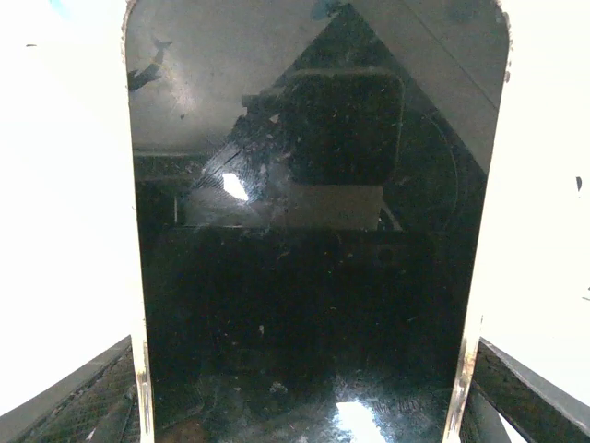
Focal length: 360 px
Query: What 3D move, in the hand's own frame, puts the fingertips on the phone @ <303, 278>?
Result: 0 in right, 1 in up and 0 in back, relative to the hand.
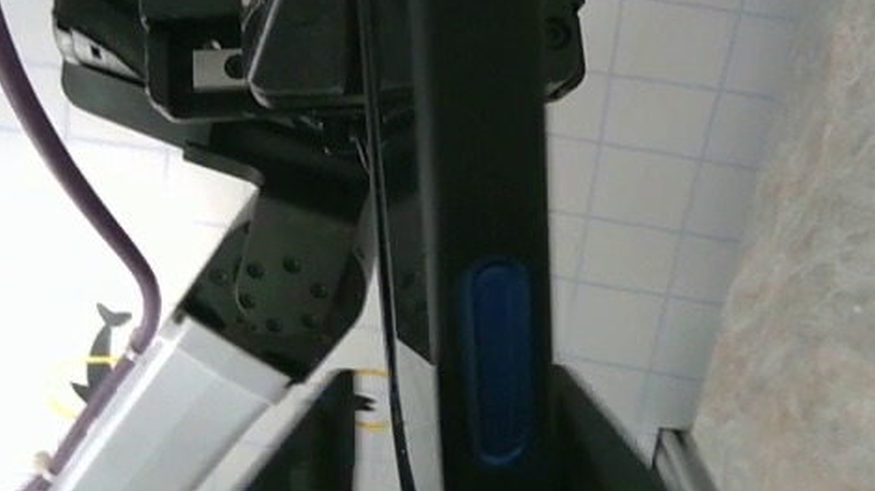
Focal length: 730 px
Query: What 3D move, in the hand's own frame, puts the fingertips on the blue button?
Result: 0 in right, 1 in up and 1 in back, relative to the hand.
